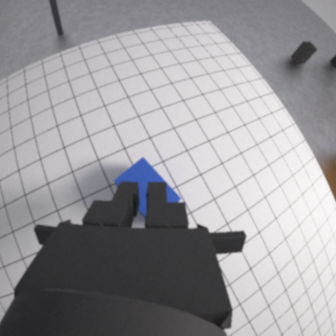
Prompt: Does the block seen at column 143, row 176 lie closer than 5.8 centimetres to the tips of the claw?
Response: Yes.

